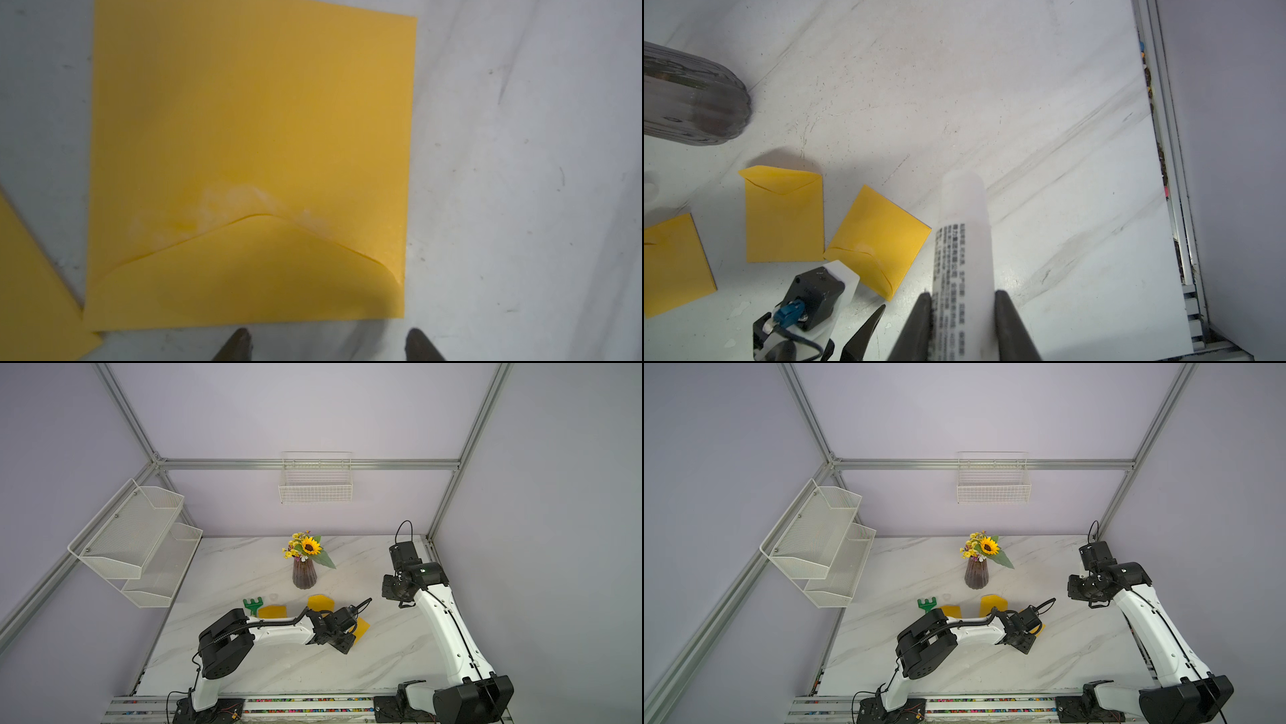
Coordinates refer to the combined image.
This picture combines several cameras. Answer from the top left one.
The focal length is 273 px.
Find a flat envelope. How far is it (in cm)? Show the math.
Pixel: (252, 118)
Edge pixels: (91, 147), (409, 157)
Size in the image = √((409 − 91)² + (157 − 147)²) = 318 px
Real size ≈ 11.1 cm
Distance from the camera = focal length × real size / size in the image = 273 × 11.1 / 318 = 9.5 cm
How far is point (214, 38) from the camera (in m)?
0.094
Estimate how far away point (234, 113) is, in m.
0.095
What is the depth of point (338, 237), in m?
0.104
